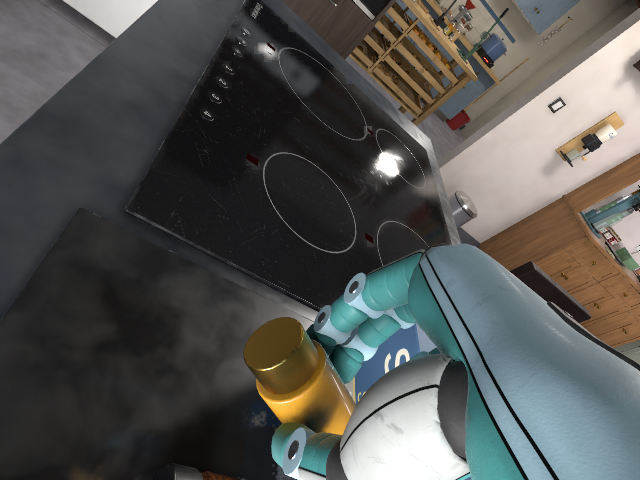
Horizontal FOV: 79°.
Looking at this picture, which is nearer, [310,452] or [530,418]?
[530,418]

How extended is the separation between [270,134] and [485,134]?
8.745 ft

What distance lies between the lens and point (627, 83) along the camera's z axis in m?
2.48

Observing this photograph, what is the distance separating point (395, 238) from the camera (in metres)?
0.59

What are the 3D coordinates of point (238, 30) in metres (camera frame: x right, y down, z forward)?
(-0.125, -0.322, 0.599)

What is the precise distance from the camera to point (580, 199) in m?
3.02

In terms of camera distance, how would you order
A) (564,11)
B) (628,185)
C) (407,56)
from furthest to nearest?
(564,11) → (407,56) → (628,185)

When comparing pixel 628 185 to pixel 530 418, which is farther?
pixel 628 185

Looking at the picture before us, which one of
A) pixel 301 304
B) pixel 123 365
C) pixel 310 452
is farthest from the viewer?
pixel 301 304

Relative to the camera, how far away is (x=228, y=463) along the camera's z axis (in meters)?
0.25

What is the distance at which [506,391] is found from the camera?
7.6cm

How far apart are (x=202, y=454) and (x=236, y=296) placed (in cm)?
12.1

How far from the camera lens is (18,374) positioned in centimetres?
20.6

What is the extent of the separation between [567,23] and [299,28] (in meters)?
5.97

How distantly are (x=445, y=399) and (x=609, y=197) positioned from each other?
3846 millimetres

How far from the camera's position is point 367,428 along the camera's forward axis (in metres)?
0.10

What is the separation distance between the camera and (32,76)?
1.41 meters

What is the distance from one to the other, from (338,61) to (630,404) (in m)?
0.91

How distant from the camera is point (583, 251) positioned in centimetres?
295.4

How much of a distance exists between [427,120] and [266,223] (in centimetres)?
519.6

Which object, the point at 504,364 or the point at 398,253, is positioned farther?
the point at 398,253

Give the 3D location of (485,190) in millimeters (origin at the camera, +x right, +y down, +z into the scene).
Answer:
(1334, -399, 3137)

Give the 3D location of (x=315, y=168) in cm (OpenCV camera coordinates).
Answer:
(-0.6, -9.8, 53.4)
